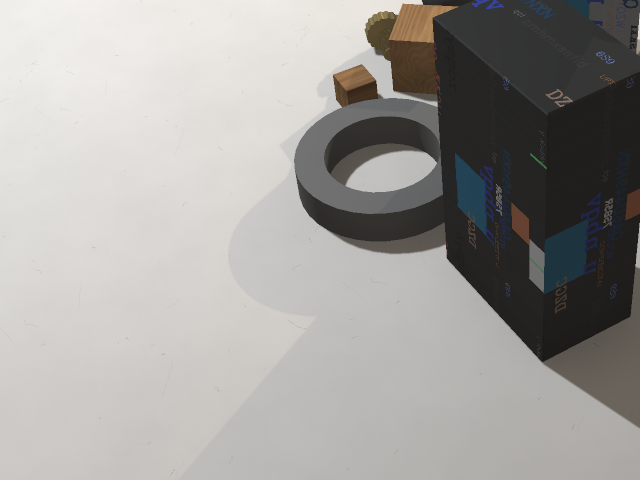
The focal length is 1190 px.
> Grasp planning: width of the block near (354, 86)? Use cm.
3.0 cm.
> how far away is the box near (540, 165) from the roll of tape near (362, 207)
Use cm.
18.8 cm.
